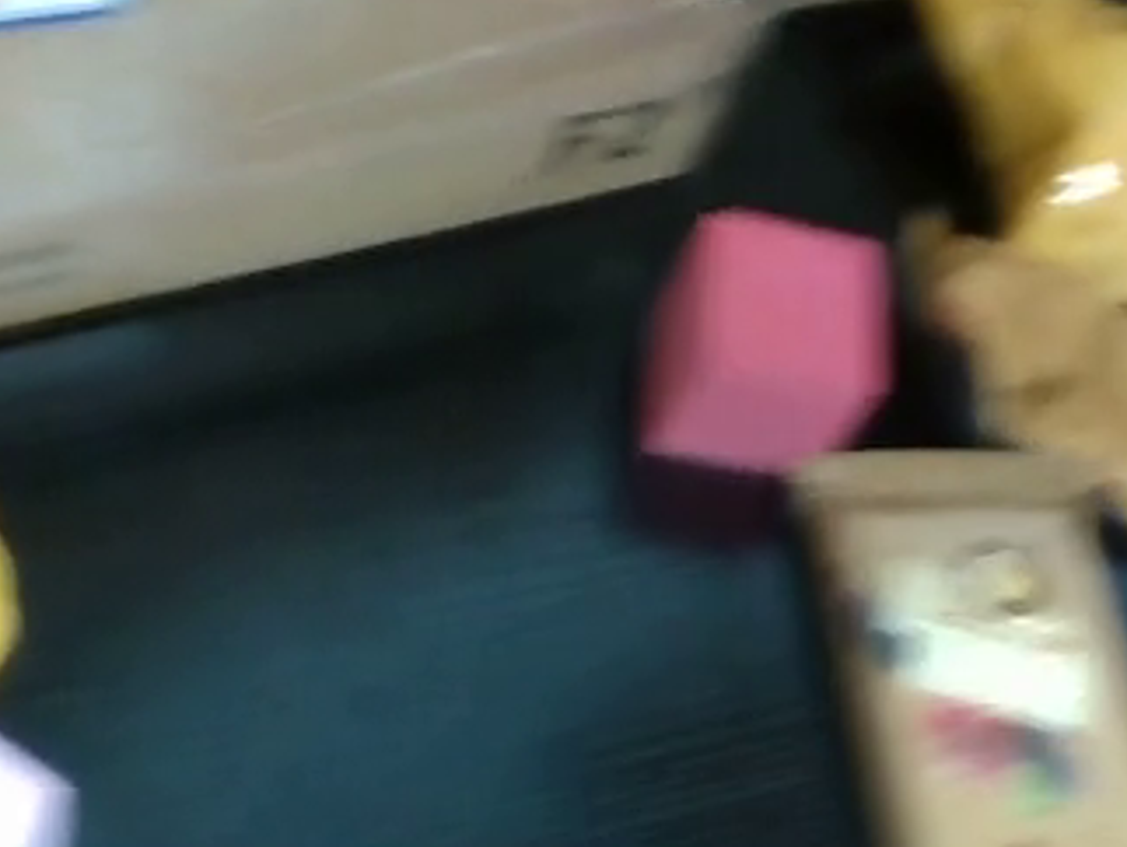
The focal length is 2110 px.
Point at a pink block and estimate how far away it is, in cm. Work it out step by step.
Location: (771, 334)
Opposite edges: (751, 470), (796, 226)
Size in the image = √((796 − 751)² + (470 − 226)²) = 248 px
True size ≈ 5.2 cm
Distance = focal length × true size ÷ size in the image = 2110 × 5.2 ÷ 248 = 44.2 cm
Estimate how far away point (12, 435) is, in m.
0.42
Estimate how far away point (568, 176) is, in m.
0.47
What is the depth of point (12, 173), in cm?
38.1
